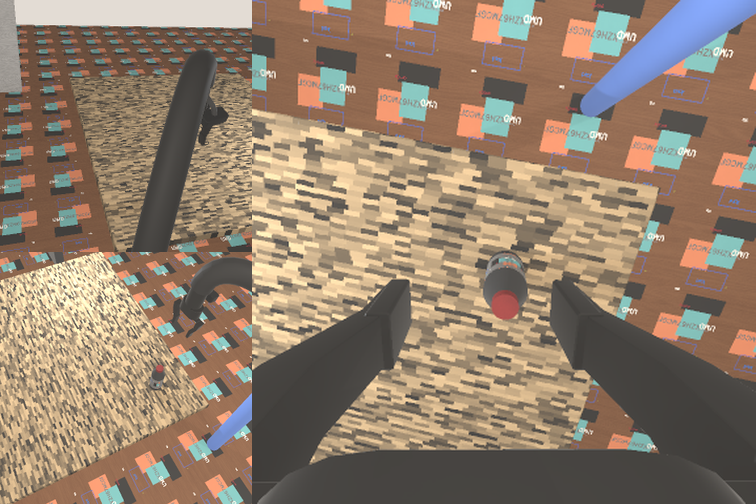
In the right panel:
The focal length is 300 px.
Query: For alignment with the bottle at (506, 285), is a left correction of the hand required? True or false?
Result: false
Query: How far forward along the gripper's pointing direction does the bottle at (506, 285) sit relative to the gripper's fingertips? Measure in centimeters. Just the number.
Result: 19.2
